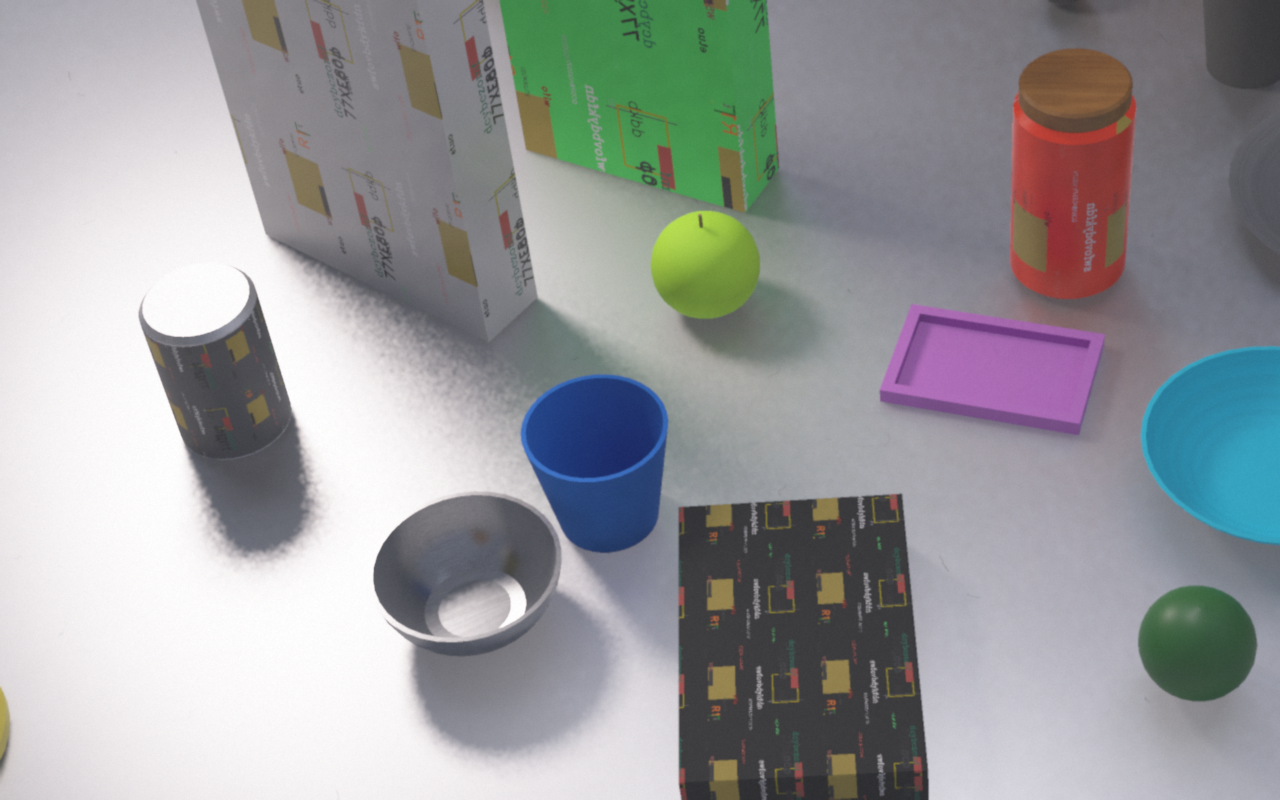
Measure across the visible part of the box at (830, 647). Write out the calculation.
Actual size ≈ 13.0 cm
Opposite edges: (679, 647), (916, 647)
Size in pixels = 916 − 679 = 237 px
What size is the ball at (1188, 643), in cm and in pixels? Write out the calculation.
Actual size ≈ 6.1 cm
Opposite edges: (1138, 643), (1256, 643)
Size in pixels = 1256 − 1138 = 118 px
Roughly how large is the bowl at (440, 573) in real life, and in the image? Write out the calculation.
Actual size ≈ 11.1 cm
Opposite edges: (368, 573), (559, 573)
Size in pixels = 559 − 368 = 191 px
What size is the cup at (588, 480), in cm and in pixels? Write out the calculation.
Actual size ≈ 10.4 cm
Opposite edges: (581, 547), (600, 374)
Size in pixels = √((600 − 581)² + (547 − 374)²) = 174 px
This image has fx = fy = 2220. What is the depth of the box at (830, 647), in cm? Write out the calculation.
Depth = focal length × actual size / size in pixels = 2220 × 13.0 / 237 = 121.8 cm
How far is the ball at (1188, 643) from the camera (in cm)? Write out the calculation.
Depth = focal length × actual size / size in pixels = 2220 × 6.1 / 118 = 114.8 cm
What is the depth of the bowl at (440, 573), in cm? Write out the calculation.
Depth = focal length × actual size / size in pixels = 2220 × 11.1 / 191 = 129.0 cm
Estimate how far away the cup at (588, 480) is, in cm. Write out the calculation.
Depth = focal length × actual size / size in pixels = 2220 × 10.4 / 174 = 132.7 cm
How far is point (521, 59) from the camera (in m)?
1.549
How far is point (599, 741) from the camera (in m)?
1.239
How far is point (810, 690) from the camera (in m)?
1.196
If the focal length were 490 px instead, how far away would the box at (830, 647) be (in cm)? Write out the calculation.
Depth = focal length × actual size / size in pixels = 490 × 13.0 / 237 = 26.9 cm
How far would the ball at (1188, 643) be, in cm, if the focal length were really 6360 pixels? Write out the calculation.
Depth = focal length × actual size / size in pixels = 6360 × 6.1 / 118 = 328.8 cm
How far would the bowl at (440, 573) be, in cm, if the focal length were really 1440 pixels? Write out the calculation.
Depth = focal length × actual size / size in pixels = 1440 × 11.1 / 191 = 83.7 cm
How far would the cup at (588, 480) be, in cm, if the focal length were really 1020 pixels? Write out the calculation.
Depth = focal length × actual size / size in pixels = 1020 × 10.4 / 174 = 61.0 cm
